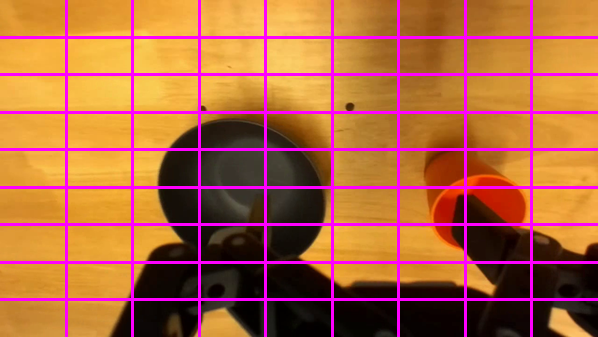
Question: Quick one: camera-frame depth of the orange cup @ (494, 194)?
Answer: 322 millimetres.

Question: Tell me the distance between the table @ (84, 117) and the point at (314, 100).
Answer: 276 millimetres.

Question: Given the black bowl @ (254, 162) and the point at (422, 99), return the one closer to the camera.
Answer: The point at (422, 99).

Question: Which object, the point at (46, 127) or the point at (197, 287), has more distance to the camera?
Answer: The point at (46, 127).

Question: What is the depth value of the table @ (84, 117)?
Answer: 407 millimetres.

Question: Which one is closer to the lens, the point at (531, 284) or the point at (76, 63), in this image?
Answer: The point at (531, 284).

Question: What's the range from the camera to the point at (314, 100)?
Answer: 359 millimetres.

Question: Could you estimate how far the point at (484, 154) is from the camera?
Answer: 357 millimetres.

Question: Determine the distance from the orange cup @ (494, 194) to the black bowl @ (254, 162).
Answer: 249 millimetres.

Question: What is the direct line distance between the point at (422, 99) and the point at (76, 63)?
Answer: 375 millimetres.

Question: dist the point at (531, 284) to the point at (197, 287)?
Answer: 94 millimetres.

